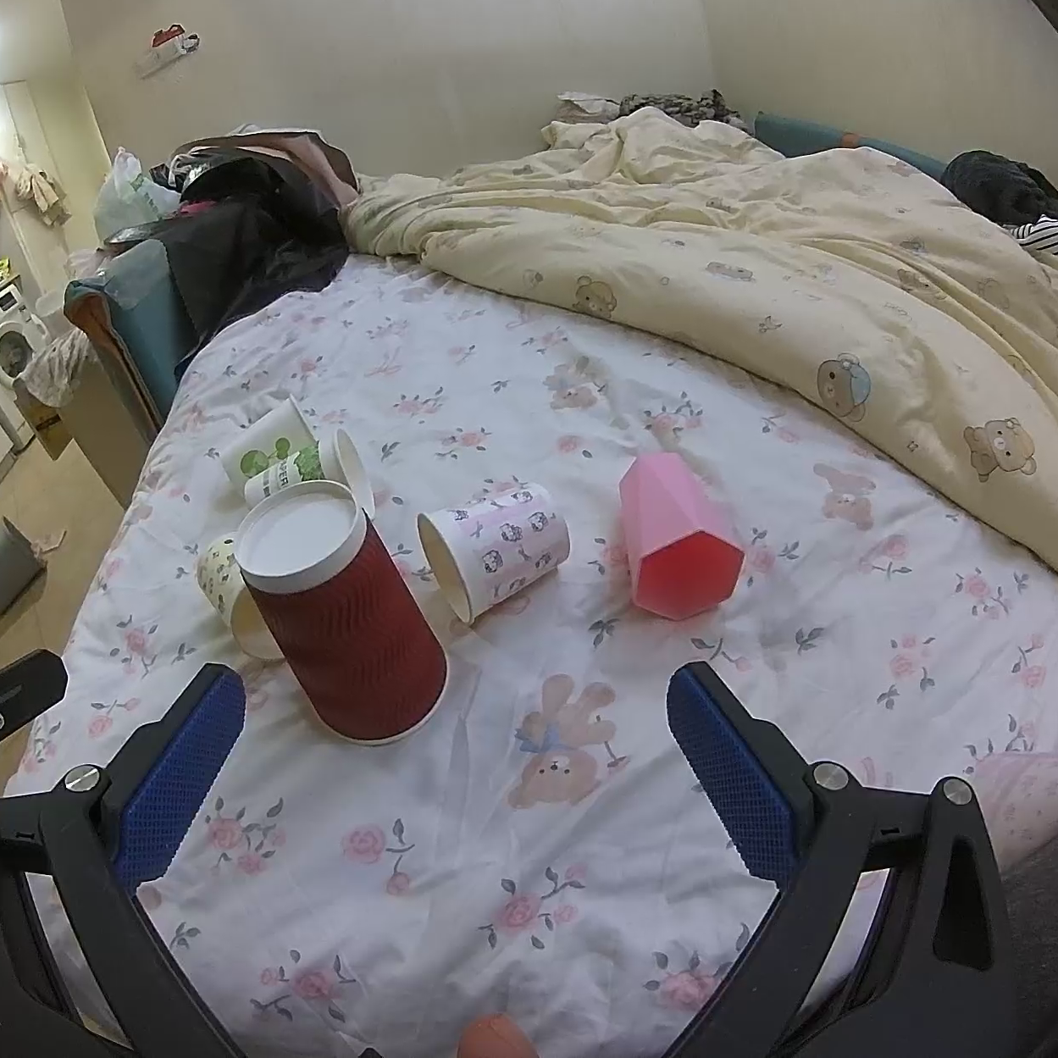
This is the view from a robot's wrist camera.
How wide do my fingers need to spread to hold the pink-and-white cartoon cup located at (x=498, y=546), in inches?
2.2 inches

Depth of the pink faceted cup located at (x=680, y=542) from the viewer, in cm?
25.3 centimeters

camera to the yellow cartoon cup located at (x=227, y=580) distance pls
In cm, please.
28.9 centimeters

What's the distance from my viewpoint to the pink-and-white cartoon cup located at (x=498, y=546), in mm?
279 millimeters

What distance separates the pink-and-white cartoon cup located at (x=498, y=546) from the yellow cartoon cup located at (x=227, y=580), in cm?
16.1 centimeters

